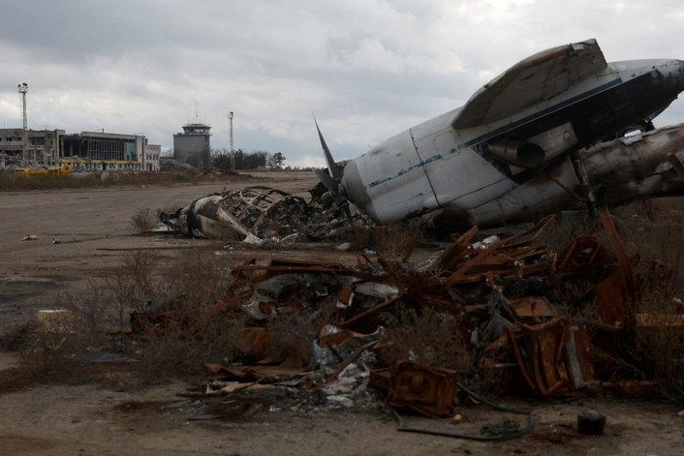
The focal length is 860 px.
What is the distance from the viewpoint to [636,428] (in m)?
5.68

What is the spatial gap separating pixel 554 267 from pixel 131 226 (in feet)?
60.8

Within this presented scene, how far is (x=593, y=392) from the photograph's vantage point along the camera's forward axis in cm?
637

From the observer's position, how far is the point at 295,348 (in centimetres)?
711

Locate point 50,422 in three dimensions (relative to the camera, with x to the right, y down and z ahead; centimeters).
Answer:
(-200, 134, 586)

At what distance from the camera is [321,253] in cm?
1737

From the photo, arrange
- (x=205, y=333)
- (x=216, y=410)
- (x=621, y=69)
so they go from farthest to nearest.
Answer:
(x=621, y=69) > (x=205, y=333) > (x=216, y=410)

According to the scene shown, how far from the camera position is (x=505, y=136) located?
1674 centimetres

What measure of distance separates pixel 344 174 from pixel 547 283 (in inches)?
433

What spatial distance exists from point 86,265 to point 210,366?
29.8ft

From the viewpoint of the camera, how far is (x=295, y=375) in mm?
6648

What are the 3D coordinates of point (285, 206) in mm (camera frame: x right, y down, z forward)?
(-1376, -518, 20732)

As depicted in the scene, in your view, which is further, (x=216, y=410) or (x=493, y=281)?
(x=493, y=281)

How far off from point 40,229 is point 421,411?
67.2 ft

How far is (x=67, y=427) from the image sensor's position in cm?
575

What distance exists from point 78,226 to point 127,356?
1883 cm

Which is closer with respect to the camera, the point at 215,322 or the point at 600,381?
the point at 600,381

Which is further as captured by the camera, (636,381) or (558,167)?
(558,167)

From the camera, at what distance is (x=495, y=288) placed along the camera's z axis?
713 centimetres

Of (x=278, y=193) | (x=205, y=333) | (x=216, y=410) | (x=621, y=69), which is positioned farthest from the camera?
(x=278, y=193)

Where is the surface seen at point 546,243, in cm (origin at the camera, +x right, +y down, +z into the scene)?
(229, 17, 964)

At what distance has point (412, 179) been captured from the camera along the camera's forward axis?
57.3ft

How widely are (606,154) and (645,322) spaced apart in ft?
36.7
